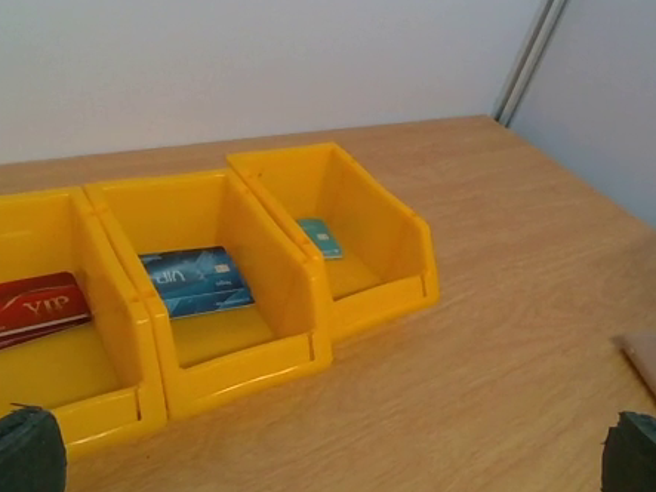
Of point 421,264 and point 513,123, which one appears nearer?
point 421,264

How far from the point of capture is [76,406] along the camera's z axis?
314 millimetres

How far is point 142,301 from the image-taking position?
0.341m

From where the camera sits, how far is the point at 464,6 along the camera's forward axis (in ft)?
2.509

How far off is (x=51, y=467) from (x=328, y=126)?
70.0cm

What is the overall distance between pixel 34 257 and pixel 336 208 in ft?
0.881

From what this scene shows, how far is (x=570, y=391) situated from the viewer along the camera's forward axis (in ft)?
1.587

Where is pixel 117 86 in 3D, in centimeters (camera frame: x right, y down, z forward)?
(-20.5, -15.6, 56.2)

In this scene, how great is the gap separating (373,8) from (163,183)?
1.238 feet

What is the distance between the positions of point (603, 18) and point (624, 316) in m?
0.454

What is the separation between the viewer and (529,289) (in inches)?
23.03

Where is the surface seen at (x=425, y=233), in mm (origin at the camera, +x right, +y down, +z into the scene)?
(82, -11, 484)

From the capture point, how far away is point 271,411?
399 millimetres

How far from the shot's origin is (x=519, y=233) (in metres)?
0.669

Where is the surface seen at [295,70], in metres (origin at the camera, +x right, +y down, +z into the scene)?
(-0.038, -0.205, 0.673)

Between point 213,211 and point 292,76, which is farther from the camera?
point 292,76

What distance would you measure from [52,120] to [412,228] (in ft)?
1.157

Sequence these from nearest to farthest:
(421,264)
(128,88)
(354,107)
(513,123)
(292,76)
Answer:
(421,264)
(128,88)
(292,76)
(354,107)
(513,123)

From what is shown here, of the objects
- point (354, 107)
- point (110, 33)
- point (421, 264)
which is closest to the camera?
point (421, 264)

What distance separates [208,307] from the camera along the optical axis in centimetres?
43.5

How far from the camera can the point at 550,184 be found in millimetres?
791

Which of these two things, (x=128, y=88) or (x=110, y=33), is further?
(x=128, y=88)

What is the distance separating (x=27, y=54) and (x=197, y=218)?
211 mm
